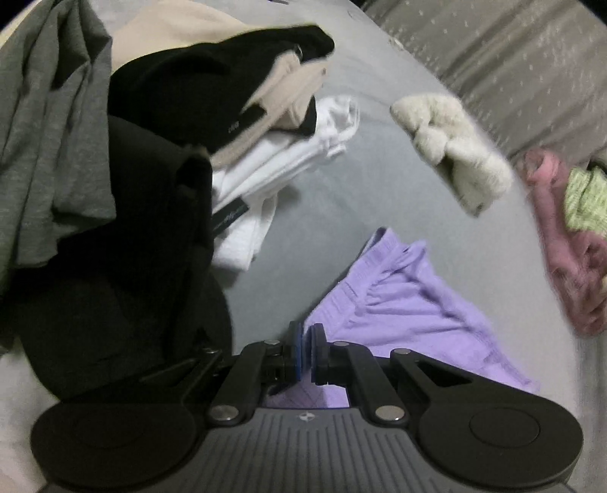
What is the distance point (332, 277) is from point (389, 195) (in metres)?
0.157

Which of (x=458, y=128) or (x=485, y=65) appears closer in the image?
(x=458, y=128)

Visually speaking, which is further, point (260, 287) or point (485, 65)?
point (485, 65)

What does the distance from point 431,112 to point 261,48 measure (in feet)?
1.606

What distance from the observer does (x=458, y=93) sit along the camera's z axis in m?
1.826

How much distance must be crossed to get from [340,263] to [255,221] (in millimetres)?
92

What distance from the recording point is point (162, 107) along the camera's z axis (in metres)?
0.108

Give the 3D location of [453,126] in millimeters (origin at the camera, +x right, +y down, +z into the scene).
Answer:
(292, -260, 467)

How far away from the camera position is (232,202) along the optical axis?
0.447ft

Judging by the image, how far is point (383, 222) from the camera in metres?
0.302

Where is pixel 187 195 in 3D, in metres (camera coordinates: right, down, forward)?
(-0.047, -0.024, 0.102)

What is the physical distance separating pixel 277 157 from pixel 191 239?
6.7cm

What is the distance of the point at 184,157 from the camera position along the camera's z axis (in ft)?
0.301

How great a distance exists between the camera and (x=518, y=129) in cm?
169.3

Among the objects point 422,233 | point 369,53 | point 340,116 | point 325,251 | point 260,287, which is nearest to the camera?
point 340,116

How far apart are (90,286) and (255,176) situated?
0.110 m

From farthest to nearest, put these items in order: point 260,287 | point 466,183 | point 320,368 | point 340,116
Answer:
point 466,183, point 260,287, point 340,116, point 320,368

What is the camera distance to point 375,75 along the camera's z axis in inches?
21.37

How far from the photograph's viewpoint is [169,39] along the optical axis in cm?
12.7

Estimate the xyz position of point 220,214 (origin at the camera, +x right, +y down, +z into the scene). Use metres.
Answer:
(-0.043, -0.021, 0.134)

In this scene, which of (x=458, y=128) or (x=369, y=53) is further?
(x=369, y=53)

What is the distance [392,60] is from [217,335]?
0.984 m

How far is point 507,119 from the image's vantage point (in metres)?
1.707
